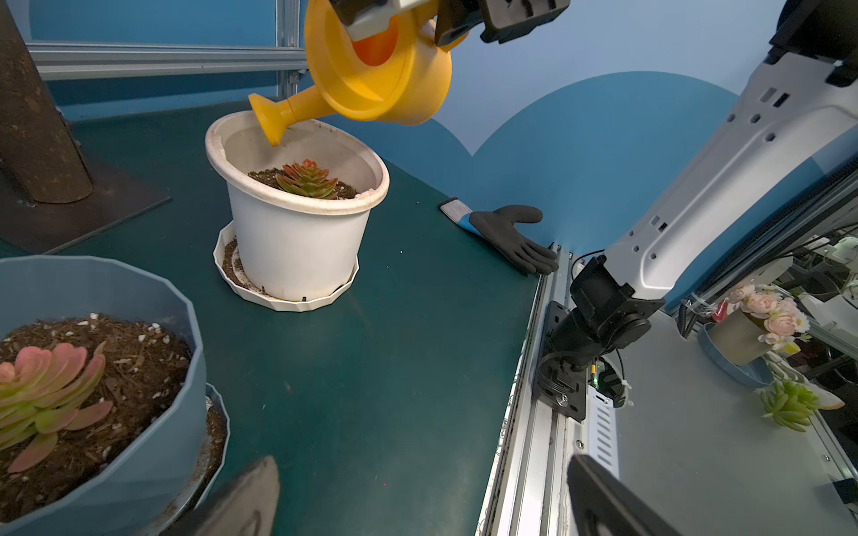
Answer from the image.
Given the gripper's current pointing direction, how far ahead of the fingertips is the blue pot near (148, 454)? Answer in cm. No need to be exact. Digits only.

3

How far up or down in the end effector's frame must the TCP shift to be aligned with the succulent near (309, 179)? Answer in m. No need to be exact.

up: 0.05

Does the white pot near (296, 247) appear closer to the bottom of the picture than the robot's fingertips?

no

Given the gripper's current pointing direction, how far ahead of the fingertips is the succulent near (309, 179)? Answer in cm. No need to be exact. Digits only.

26

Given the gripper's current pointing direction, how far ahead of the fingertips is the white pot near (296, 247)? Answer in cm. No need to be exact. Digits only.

21

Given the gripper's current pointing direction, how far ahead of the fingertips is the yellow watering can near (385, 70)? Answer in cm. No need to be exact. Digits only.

21

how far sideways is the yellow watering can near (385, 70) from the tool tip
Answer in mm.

left: 28

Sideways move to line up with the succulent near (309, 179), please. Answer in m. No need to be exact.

left: 0.12

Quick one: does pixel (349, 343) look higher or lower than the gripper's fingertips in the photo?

higher

